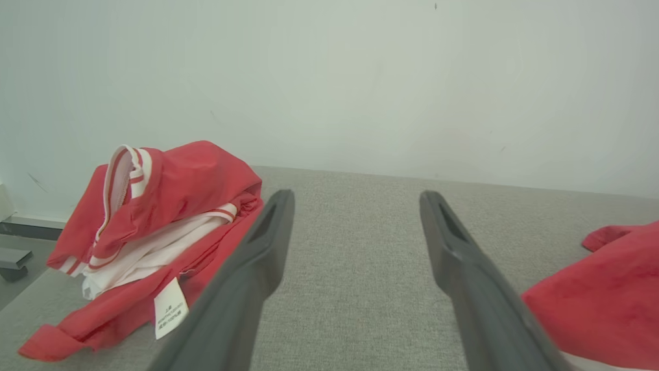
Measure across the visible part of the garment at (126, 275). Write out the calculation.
Physical size ≈ 19.1 cm
Opposite edges: (83, 348), (206, 142)
Size in the image = √((206 - 83)² + (348 - 142)²) = 240 px
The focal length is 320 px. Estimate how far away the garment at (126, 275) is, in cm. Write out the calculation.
Depth = focal length · physical size / size in the image = 320 · 19.1 / 240 = 25.5 cm
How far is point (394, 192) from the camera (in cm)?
42.5
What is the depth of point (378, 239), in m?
0.324
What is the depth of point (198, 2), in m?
0.535
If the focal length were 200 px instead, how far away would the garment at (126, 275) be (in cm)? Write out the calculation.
Depth = focal length · physical size / size in the image = 200 · 19.1 / 240 = 15.9 cm
